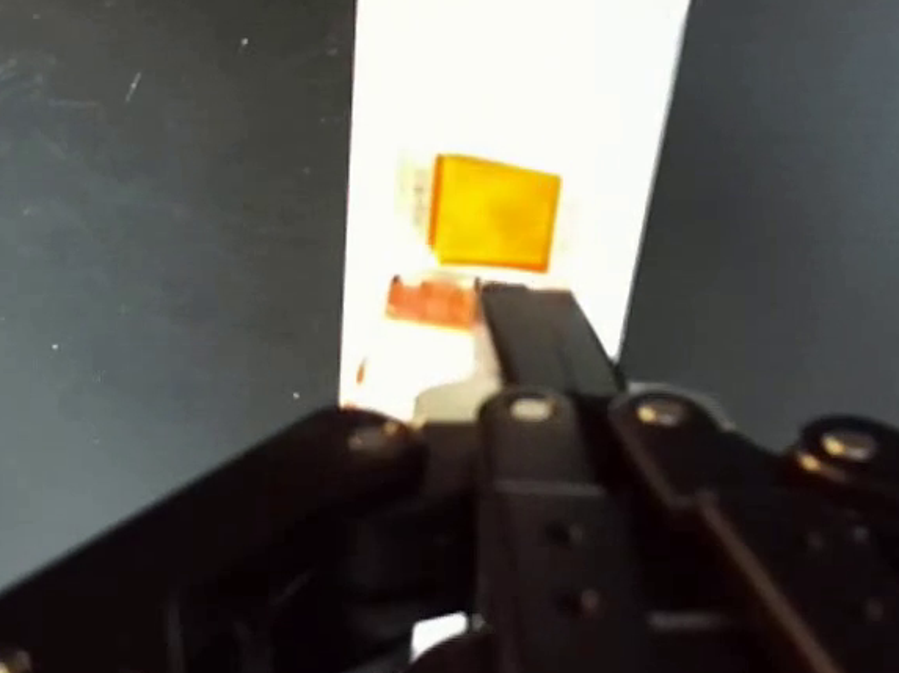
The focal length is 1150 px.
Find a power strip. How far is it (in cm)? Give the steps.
Position in the image: (512, 66)
Endpoints: (355, 33), (679, 50)
Span in the image = √((679 − 355)² + (50 − 33)²) = 324 px
Actual span ≈ 5.4 cm
Depth = focal length × actual span ÷ span in the image = 1150 × 5.4 ÷ 324 = 19.2 cm
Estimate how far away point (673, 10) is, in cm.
18.7
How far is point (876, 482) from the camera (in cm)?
11.5
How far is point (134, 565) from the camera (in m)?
0.099
